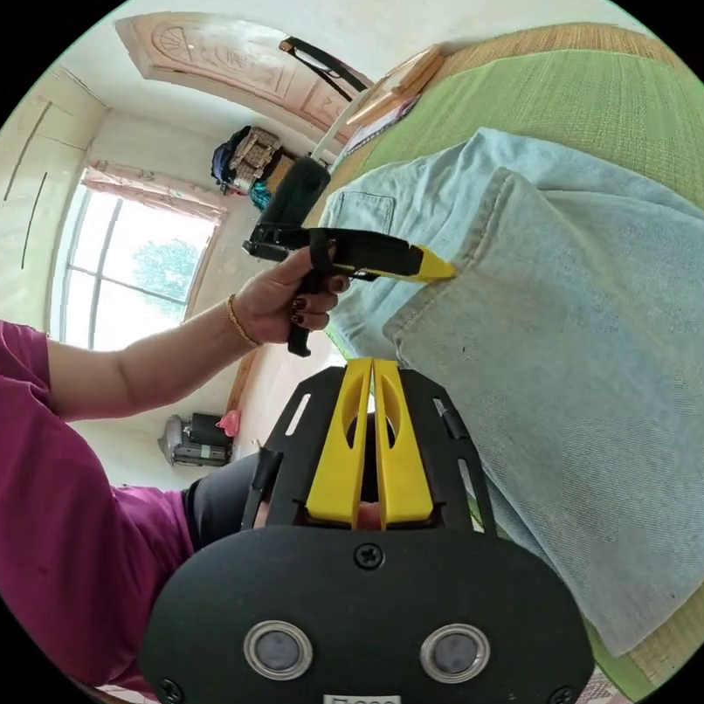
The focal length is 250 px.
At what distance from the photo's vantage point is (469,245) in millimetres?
263

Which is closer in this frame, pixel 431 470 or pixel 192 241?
pixel 431 470

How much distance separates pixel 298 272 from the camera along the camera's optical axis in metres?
0.209

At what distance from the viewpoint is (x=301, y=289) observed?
0.231 m

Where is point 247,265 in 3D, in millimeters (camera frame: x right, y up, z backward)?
(-1688, 1406, -3705)

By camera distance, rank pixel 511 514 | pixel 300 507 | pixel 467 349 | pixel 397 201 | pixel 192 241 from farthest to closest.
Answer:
1. pixel 192 241
2. pixel 397 201
3. pixel 467 349
4. pixel 511 514
5. pixel 300 507

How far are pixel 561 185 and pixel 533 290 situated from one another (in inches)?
5.79

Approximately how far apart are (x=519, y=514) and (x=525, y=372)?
0.417ft

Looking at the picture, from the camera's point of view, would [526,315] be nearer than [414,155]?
Yes

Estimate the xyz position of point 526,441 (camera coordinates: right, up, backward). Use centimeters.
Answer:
(14.7, -7.4, -16.7)

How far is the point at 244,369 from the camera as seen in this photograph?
403.0cm

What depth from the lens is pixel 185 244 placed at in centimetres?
321.9

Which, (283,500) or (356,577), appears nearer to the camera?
(356,577)

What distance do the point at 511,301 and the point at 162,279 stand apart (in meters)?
4.690

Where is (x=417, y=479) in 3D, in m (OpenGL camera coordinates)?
(0.019, -0.037, -0.065)

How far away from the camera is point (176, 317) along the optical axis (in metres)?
3.757

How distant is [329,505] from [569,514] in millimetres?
208

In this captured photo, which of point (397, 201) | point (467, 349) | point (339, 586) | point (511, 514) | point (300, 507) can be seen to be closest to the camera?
point (339, 586)

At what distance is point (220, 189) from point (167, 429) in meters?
3.979

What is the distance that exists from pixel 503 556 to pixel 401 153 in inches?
31.62

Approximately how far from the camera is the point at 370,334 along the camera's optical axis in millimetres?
394

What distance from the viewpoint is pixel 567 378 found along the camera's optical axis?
15.3 centimetres

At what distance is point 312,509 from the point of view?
5.8 cm
